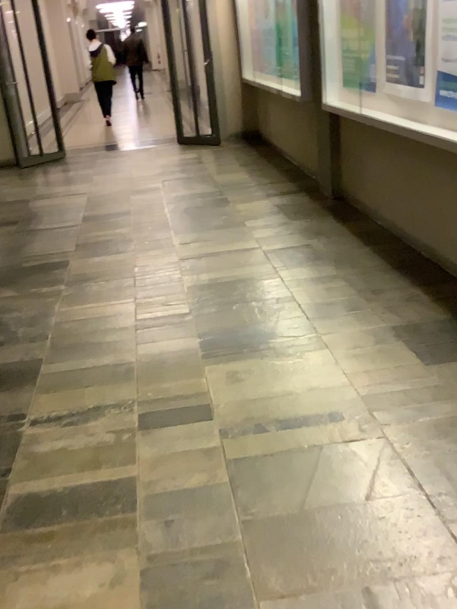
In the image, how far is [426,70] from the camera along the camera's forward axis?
13.1ft

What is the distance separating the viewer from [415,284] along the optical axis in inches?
160

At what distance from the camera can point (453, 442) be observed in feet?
8.17

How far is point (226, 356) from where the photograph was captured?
3345 millimetres

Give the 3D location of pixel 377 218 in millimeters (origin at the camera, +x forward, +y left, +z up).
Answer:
(4994, -1012, 578)

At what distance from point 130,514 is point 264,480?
0.45 metres

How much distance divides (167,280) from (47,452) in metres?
1.95

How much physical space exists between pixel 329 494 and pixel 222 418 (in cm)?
64

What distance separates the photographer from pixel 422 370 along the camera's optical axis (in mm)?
3026

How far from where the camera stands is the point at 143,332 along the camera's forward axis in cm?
372

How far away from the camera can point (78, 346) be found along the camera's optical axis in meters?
3.63

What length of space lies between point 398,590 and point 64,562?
3.09ft

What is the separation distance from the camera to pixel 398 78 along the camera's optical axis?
4.46 metres

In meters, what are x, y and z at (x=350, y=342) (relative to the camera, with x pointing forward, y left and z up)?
(3.36, -0.56, -0.18)

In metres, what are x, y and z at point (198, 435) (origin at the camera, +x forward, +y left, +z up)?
(2.69, 0.11, -0.49)

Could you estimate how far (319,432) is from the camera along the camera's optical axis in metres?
2.64
